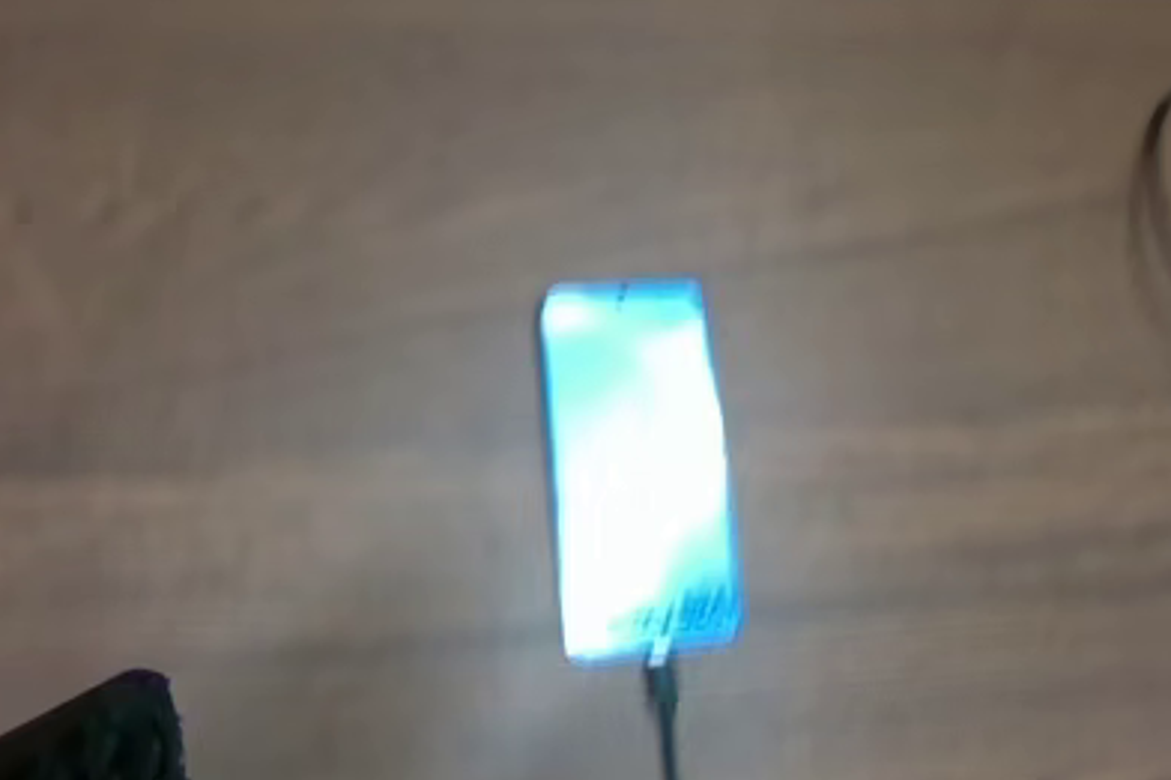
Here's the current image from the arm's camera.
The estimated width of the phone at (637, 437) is 0.077 m.
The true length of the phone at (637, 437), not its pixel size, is 0.164 m.
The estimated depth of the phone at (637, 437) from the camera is 0.423 m.
